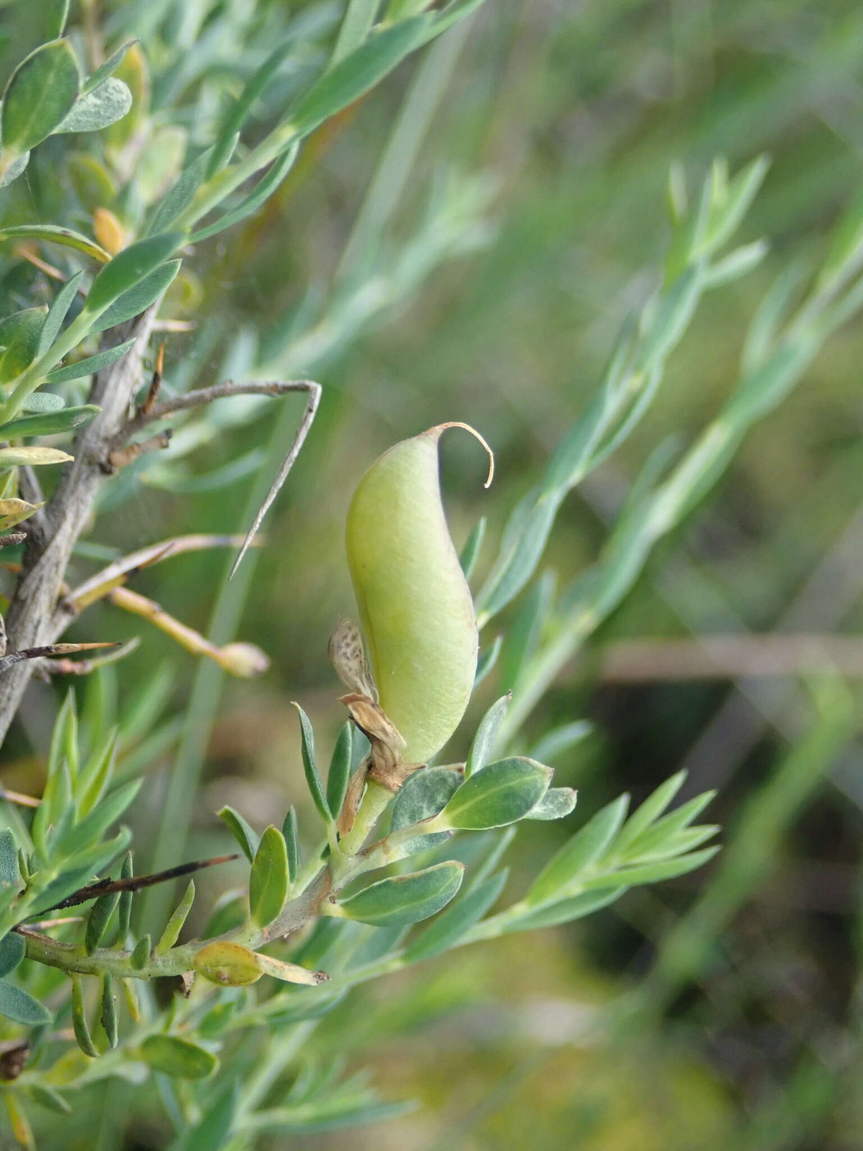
### depth from camera for the small oval leaf at (405, 897)
0.065 m

